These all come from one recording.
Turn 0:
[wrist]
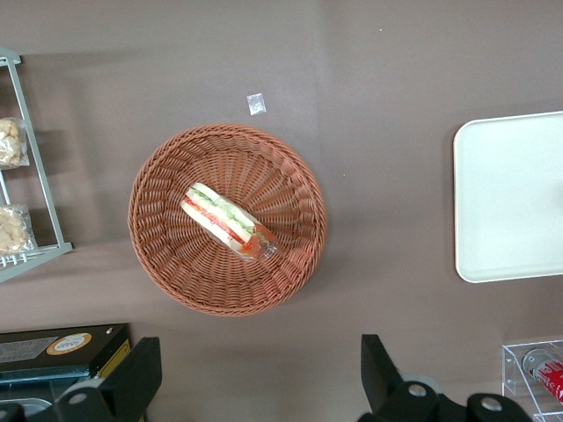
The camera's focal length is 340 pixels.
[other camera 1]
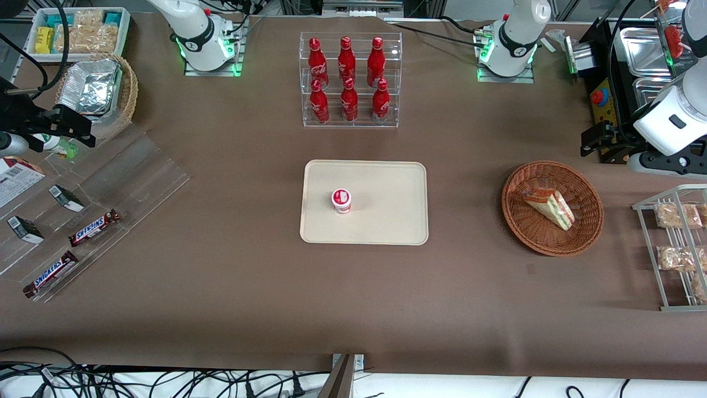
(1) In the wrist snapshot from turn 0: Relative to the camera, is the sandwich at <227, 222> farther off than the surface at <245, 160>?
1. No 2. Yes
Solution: 1
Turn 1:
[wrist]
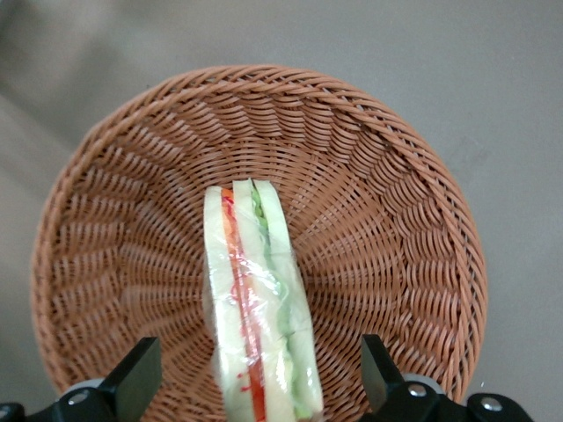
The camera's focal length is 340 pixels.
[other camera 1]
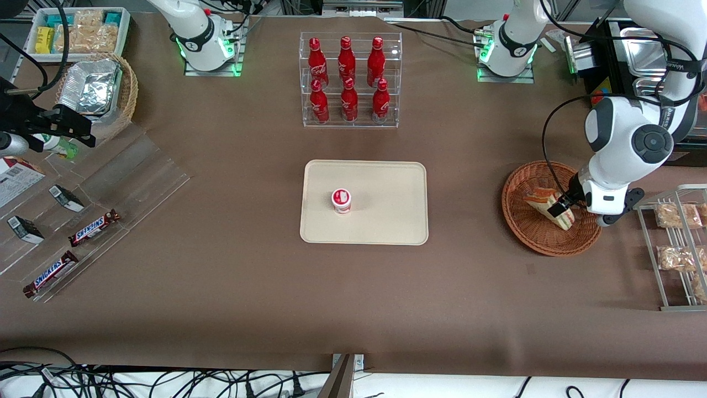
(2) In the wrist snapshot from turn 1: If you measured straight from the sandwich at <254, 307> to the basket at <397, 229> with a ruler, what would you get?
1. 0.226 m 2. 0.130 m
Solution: 2
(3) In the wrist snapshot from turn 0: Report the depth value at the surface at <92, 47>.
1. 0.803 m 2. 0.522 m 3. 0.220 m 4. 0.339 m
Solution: 2
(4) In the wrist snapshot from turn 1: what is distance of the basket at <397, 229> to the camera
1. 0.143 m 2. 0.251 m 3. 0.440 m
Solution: 2
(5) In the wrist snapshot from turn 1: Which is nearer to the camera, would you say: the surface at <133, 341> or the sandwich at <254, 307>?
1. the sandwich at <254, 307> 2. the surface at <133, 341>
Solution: 1
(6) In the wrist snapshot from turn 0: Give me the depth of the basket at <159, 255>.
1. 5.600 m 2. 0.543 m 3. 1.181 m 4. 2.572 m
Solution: 2
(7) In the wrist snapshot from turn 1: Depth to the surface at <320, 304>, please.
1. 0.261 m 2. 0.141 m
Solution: 1
